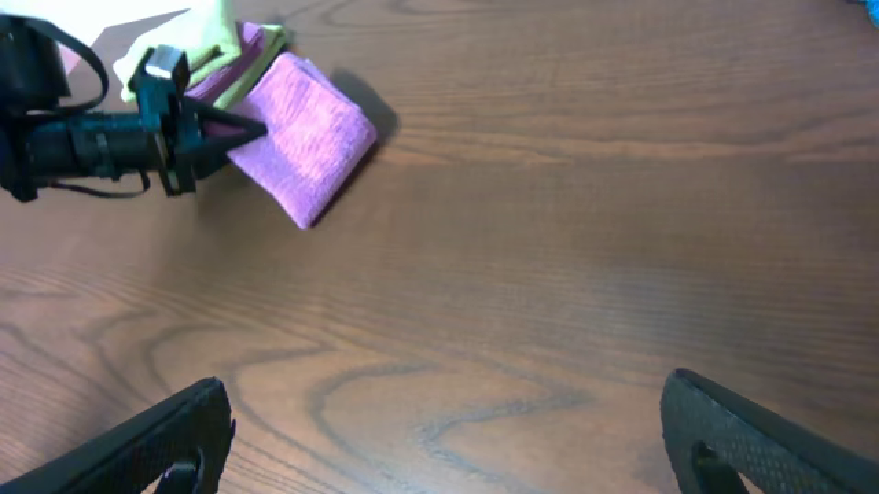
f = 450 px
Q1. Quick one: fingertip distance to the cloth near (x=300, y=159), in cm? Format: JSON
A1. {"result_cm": 36.0}

